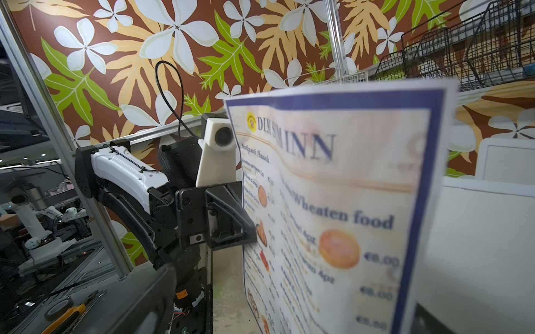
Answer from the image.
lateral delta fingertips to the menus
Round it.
Right: 2cm.
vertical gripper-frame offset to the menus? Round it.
Up: 7cm.
